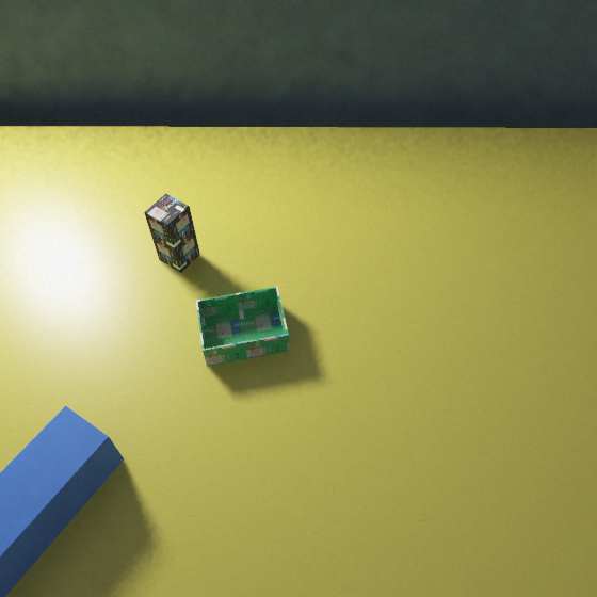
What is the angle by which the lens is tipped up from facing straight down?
approximately 36 degrees

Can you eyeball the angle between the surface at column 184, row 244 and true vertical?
approximately 0 degrees

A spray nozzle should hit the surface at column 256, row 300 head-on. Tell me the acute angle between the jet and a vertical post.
approximately 90 degrees

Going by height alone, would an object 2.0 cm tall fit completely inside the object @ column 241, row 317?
yes

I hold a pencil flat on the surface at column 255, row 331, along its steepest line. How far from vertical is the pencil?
approximately 90 degrees

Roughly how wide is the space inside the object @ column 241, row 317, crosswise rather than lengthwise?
approximately 7.6 cm

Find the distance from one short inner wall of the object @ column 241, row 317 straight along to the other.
approximately 10.8 cm

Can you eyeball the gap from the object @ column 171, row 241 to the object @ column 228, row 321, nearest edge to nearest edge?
approximately 8.7 cm

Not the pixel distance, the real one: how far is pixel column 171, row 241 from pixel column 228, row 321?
approximately 13.7 cm

